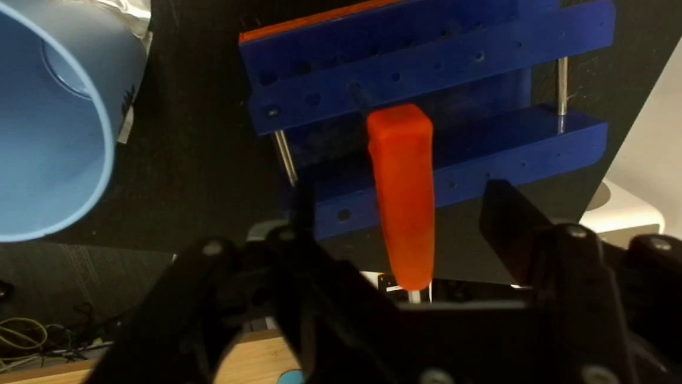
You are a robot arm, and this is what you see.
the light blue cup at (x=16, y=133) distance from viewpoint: 199mm
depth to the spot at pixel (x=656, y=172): 1279mm
